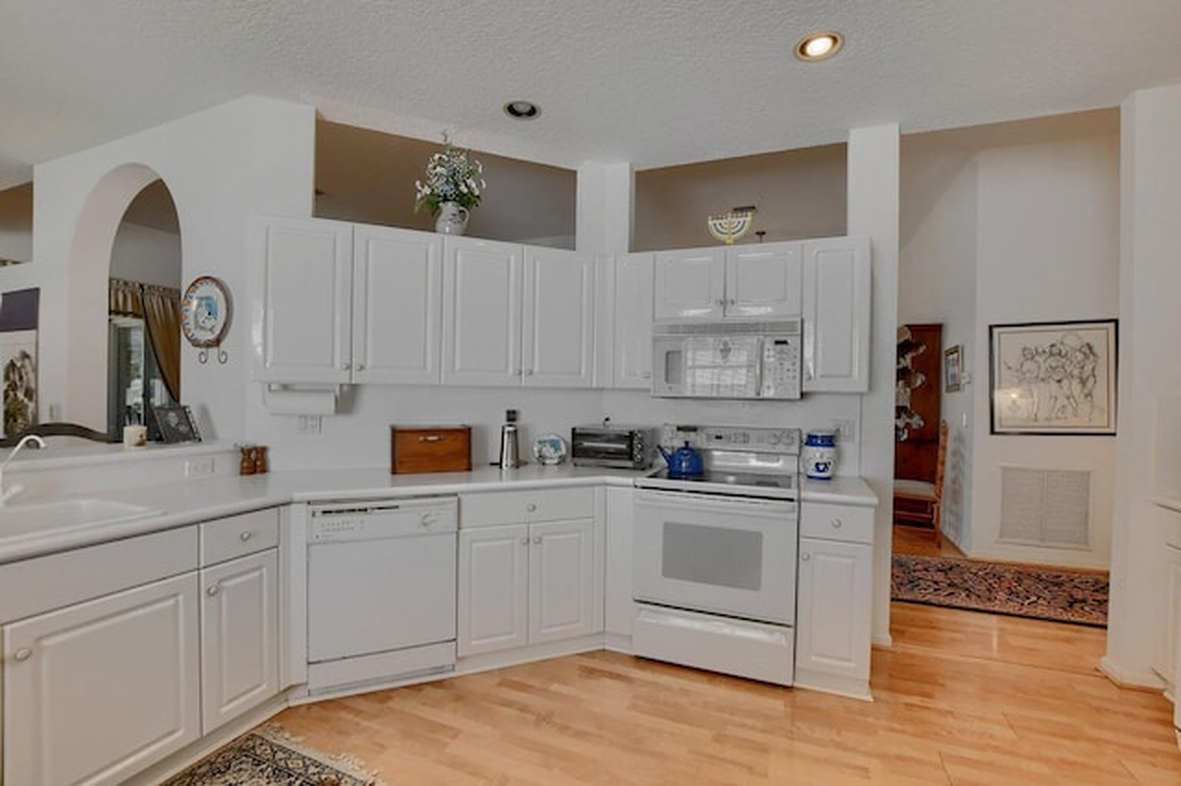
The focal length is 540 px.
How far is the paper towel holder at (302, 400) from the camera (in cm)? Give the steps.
Edge pixels: (264, 398), (338, 400)
Actual size ≈ 36.8 cm
Size in pixels = sqrt((338 - 264)^2 + (400 - 398)^2) = 74 px
Distance from the camera = focal length * actual size / size in pixels = 540 * 36.8 / 74 = 268.5 cm
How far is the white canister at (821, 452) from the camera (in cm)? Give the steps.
Edge pixels: (819, 431), (819, 480)
Actual size ≈ 25.8 cm
Size in pixels = 480 - 431 = 49 px
Distance from the camera = focal length * actual size / size in pixels = 540 * 25.8 / 49 = 284.3 cm
